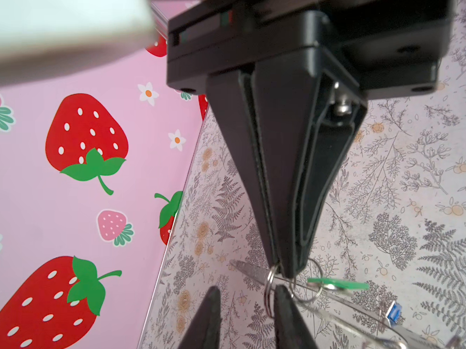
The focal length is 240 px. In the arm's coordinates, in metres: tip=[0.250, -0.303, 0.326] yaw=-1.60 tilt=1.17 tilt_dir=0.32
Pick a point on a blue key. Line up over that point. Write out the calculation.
Blue key: at (392, 312)
Going straight down, the gripper lands at: (399, 317)
Error right in the picture ≈ -0.007 m
Error up in the picture ≈ 0.005 m
Picture right, in the arm's axes = (cos(yaw), sin(yaw)) = (cos(-1.60), sin(-1.60)) = (-0.029, -1.000)
Picture up, in the arm's axes = (-sin(yaw), cos(yaw)) = (1.000, -0.029)
Move = error right × picture right + error up × picture up = -0.007 × (-0.029, -1.000) + 0.005 × (1.000, -0.029) = (0.005, 0.007) m
Target = tip + move = (0.250, -0.303) + (0.005, 0.007) = (0.255, -0.296) m
Distance to move = √(0.005² + 0.007²) = 0.009 m
Already lined up (within 0.02 m)? 0.009 < 0.02, so yes
